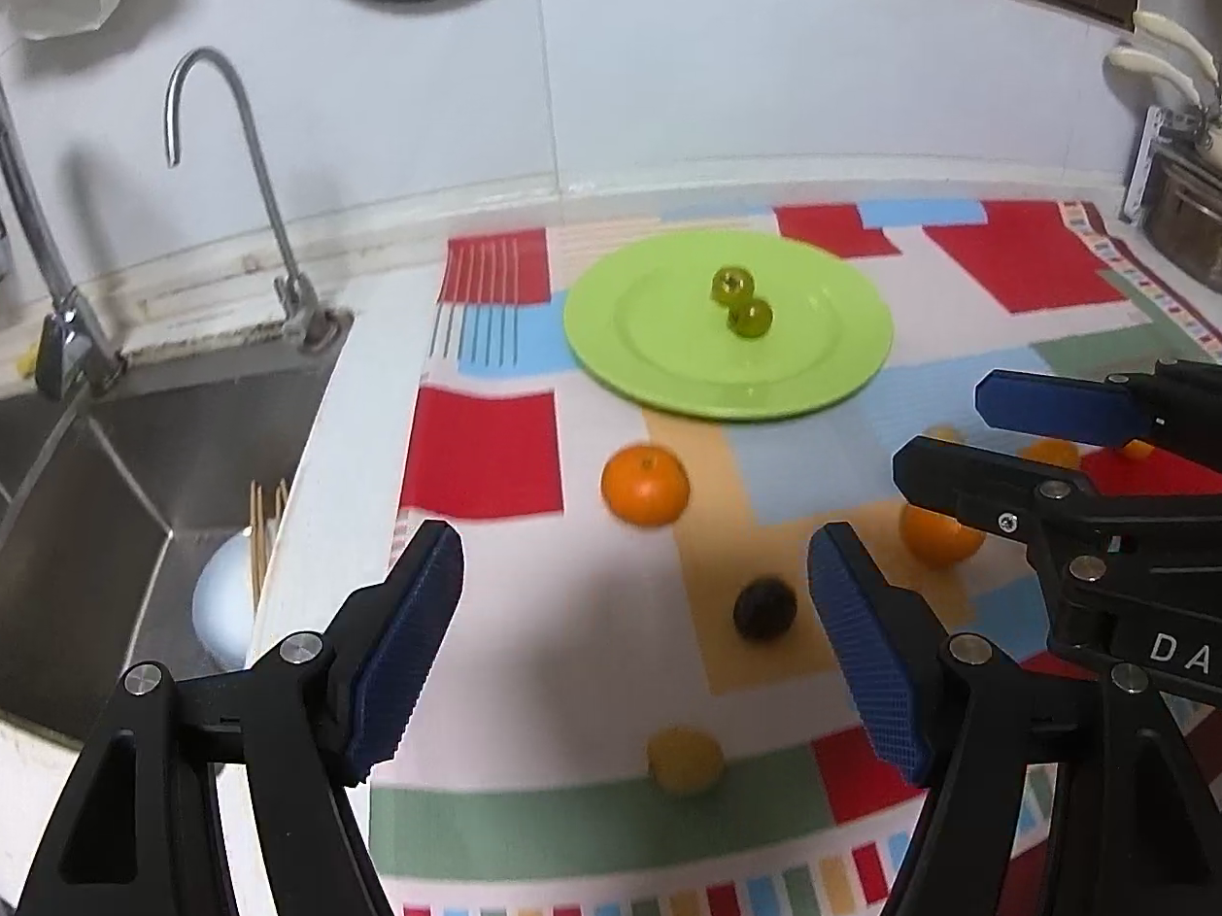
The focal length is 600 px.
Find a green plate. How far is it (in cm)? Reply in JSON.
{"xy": [643, 339], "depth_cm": 38.6}
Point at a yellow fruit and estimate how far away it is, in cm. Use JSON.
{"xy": [687, 759], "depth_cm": 17.1}
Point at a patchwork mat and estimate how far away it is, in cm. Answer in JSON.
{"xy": [488, 456], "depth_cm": 31.4}
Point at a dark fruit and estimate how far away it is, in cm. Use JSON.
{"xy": [764, 608], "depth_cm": 21.9}
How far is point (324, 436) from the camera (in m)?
0.336
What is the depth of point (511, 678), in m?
0.216
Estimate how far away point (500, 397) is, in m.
0.355
